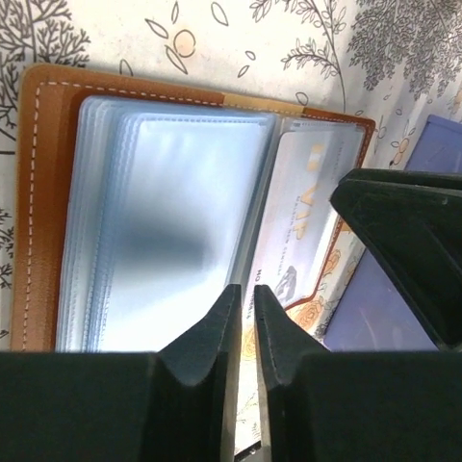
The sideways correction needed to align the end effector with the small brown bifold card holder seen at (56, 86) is 4 cm left.
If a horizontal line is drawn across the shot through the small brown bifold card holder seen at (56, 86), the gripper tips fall below it.
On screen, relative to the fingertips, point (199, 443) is lower.
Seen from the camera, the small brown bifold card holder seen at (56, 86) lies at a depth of 10 cm.
